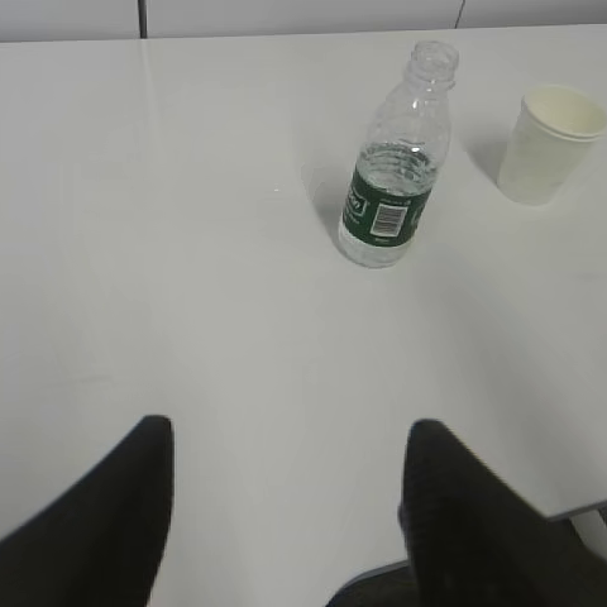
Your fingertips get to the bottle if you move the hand 7.4 cm to the right, 0.6 cm up and 31.0 cm forward.
